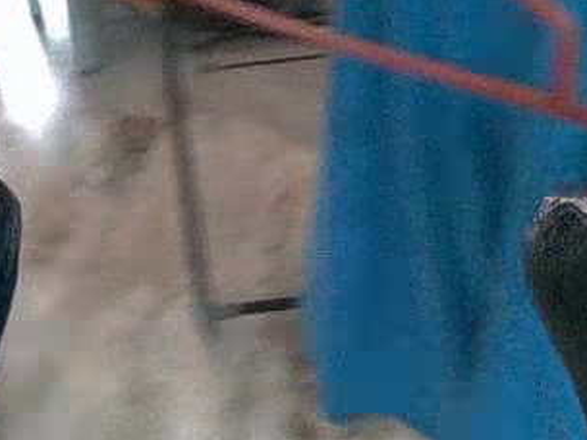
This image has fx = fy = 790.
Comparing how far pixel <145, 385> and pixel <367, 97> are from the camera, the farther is pixel <145, 385>.
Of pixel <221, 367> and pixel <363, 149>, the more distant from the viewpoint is pixel <221, 367>.
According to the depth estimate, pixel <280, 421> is 100.4cm from the camera.
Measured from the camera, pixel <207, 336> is 110.1cm away.
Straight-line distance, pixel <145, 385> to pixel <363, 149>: 55.9cm.
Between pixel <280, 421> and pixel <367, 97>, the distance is 53.5cm.
